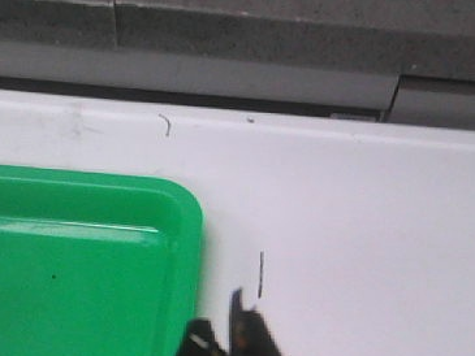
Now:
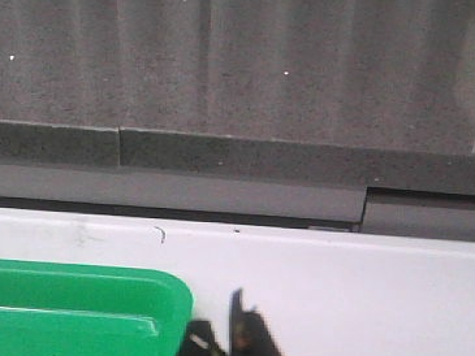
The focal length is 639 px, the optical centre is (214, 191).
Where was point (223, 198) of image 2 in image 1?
[235, 81]
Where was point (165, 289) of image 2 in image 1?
[173, 201]
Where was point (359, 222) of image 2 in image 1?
[388, 110]
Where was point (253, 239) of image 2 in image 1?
[268, 130]
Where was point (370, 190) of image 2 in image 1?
[404, 77]
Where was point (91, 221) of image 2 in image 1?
[88, 107]
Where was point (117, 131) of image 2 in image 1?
[112, 6]
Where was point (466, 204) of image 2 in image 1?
out of view
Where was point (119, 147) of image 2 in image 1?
[114, 25]
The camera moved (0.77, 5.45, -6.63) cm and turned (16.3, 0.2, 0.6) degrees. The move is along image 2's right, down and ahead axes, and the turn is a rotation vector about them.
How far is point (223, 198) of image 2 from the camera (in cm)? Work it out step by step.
Match in image 1: (235, 81)
Lens distortion: small
Without the rotation = (235, 81) rotated by (-16.3, -0.2, -0.6) degrees = (232, 264)
Disparity in y = 264 - 198 = 66 px
Pixels from centre = 264 - 191 = 73 px
Depth = (focal length * move down - pixels from centre * move ahead) / disparity = (639 * 5.45 - 73 * (-6.63)) / 66 = (3482.55 - (-483.99)) / 66 = 3966.54 / 66 = 60.1 cm
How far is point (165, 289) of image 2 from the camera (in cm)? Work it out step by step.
Match in image 1: (173, 201)
Lens distortion: small
Without the rotation = (173, 201) rotated by (-16.3, -0.2, -0.6) degrees = (170, 389)
Disparity in y = 389 - 289 = 100 px
Pixels from centre = 389 - 191 = 198 px
Depth = (focal length * move down - pixels from centre * move ahead) / disparity = (639 * 5.45 - 198 * (-6.63)) / 100 = (3482.55 - (-1312.74)) / 100 = 4795.29 / 100 = 48.0 cm
